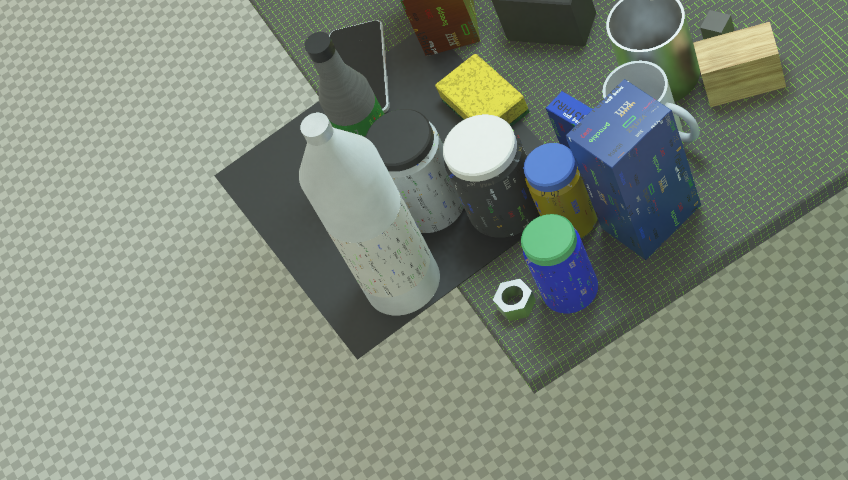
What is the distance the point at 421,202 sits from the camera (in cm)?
226.6

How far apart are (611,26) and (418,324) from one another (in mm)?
932

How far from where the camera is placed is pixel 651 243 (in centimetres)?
221.2

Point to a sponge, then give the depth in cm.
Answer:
(481,92), 237.1 cm

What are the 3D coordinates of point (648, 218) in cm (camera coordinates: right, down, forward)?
(24.2, -2.3, 217.9)

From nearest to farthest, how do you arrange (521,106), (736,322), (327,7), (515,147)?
(515,147), (521,106), (327,7), (736,322)

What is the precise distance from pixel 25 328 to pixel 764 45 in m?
1.54

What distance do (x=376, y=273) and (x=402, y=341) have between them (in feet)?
3.01

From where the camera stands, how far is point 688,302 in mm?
3005

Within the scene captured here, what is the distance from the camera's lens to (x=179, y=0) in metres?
3.64

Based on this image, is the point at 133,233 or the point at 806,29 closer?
the point at 806,29

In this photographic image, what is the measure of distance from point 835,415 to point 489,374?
51.9 cm

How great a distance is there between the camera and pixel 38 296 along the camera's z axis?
11.033 ft

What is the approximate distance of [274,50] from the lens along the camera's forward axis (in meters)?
3.51

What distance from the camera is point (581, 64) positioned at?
2.40 m

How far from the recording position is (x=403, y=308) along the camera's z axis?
7.423 feet

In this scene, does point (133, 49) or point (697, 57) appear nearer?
point (697, 57)

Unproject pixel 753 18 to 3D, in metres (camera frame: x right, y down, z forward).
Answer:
(0.384, -0.258, 2.359)
